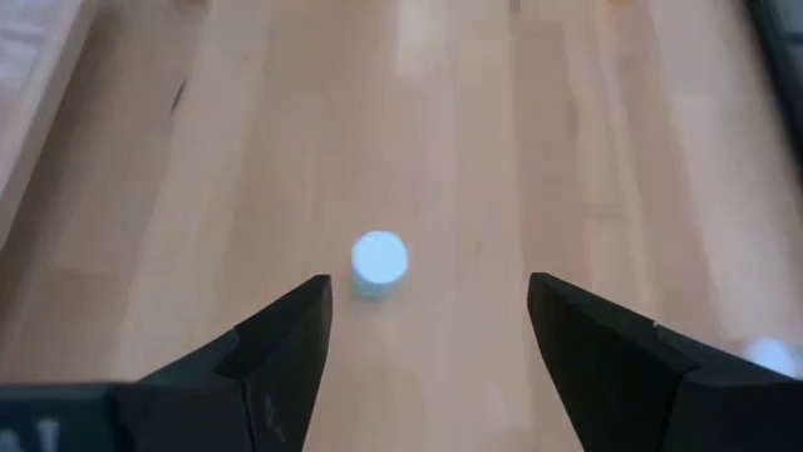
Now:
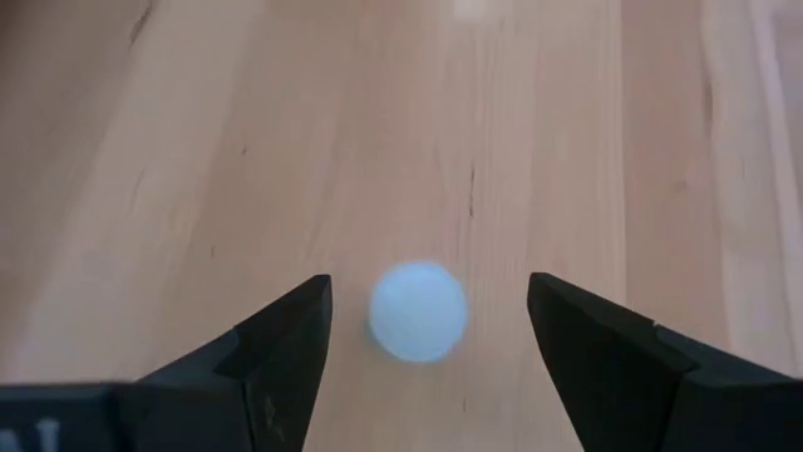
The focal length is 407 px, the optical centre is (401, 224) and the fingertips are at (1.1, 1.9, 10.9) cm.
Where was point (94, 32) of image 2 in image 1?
[146, 108]
